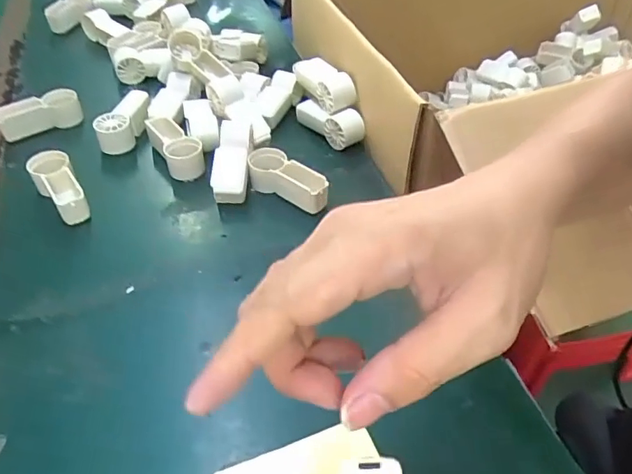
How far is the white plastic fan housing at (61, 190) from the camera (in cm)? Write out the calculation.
Opposite edges: (42, 151), (74, 225)
Real size ≈ 8.0 cm
Apparent size = sqrt((74 - 42)^2 + (225 - 151)^2) = 81 px
Focal length ≈ 520 px
Depth = focal length * real size / apparent size = 520 * 8.0 / 81 = 51.4 cm
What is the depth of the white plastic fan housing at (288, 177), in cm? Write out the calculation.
Opposite edges: (247, 161), (328, 195)
Real size ≈ 8.9 cm
Apparent size = sqrt((328 - 247)^2 + (195 - 161)^2) = 88 px
Depth = focal length * real size / apparent size = 520 * 8.9 / 88 = 52.6 cm
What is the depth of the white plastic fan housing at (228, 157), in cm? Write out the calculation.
Opposite edges: (236, 120), (226, 203)
Real size ≈ 8.7 cm
Apparent size = sqrt((236 - 226)^2 + (203 - 120)^2) = 84 px
Depth = focal length * real size / apparent size = 520 * 8.7 / 84 = 53.9 cm
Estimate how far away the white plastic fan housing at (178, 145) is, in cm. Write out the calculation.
Opposite edges: (155, 117), (194, 180)
Real size ≈ 8.2 cm
Apparent size = sqrt((194 - 155)^2 + (180 - 117)^2) = 74 px
Depth = focal length * real size / apparent size = 520 * 8.2 / 74 = 57.6 cm
